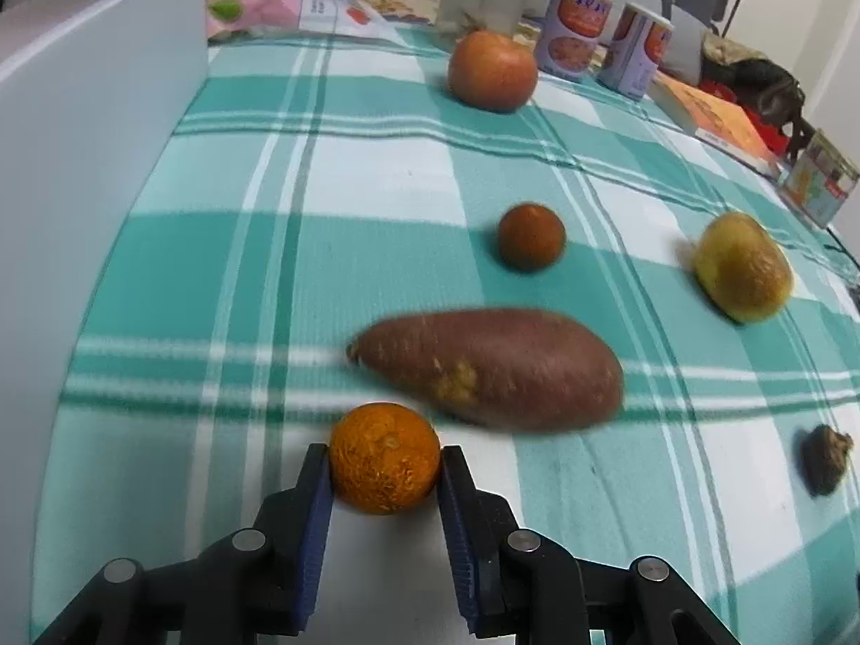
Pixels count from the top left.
What depth would a depth sensor at the camera report for the sweet potato?
about 4.7 inches
In the real world, how wide is the sweet potato?
about 1.4 inches
Determine the distance from the small orange @ (385,451) to the sweet potato @ (494,368).
about 1.5 inches
Looking at the picture, what's the actual width of the small orange @ (385,451)?
about 1.1 inches
How far back from the lens is the small orange @ (385,451)?
about 4.1 inches
